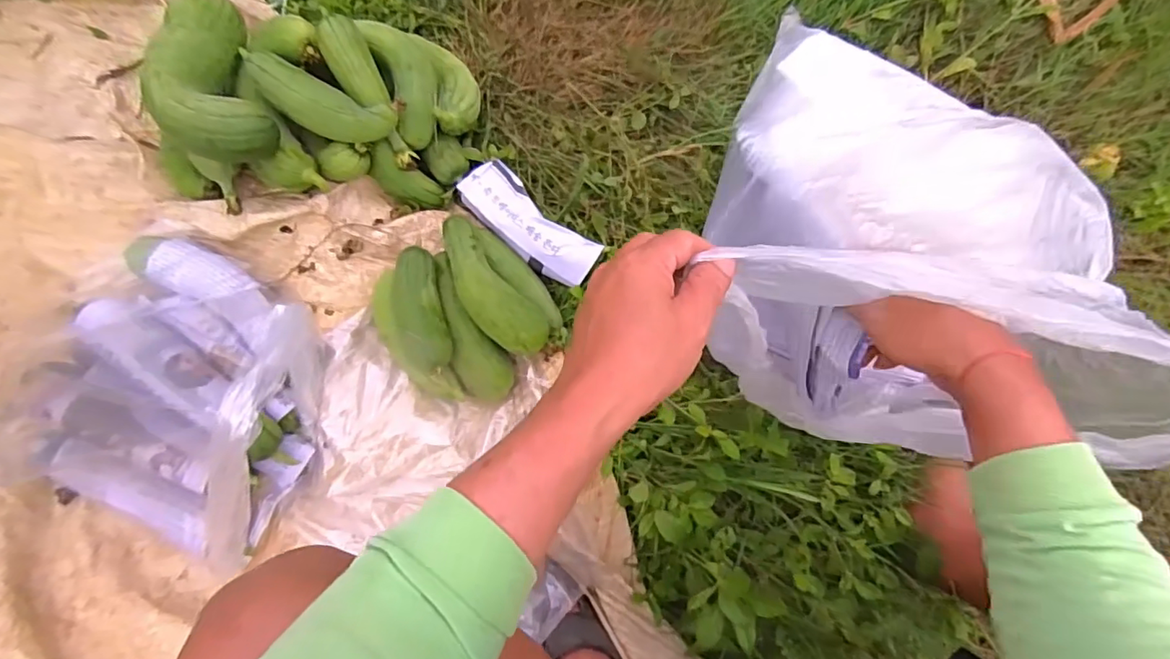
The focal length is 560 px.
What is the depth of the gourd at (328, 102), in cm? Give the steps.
Edges: (242, 57), (396, 125)
Actual span ~ 18.4 cm
Apparent span = sqrt((396 - 242)**2 + (125 - 57)**2) = 168 px
Depth = focal length * actual span / apparent span = 560 * 18.4 / 168 = 61.3 cm
